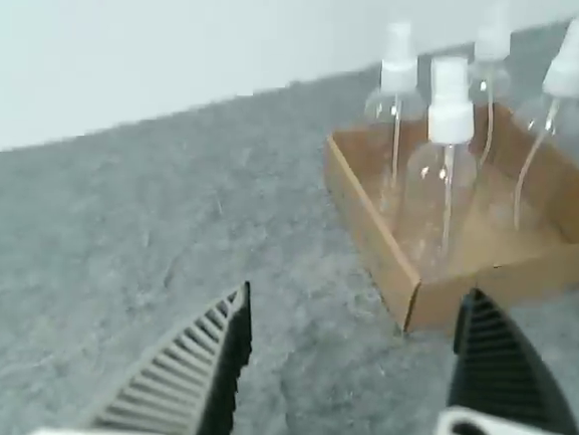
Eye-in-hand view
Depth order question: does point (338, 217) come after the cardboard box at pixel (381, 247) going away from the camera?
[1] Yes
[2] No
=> [1]
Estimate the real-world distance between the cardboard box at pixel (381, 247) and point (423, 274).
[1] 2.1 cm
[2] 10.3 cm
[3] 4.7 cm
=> [3]
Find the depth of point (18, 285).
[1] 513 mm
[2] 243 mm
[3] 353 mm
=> [3]
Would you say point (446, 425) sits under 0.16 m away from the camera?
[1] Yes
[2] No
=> [1]
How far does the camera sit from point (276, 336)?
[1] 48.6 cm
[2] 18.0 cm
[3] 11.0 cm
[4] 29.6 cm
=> [4]
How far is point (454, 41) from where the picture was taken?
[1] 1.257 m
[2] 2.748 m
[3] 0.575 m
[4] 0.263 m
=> [3]
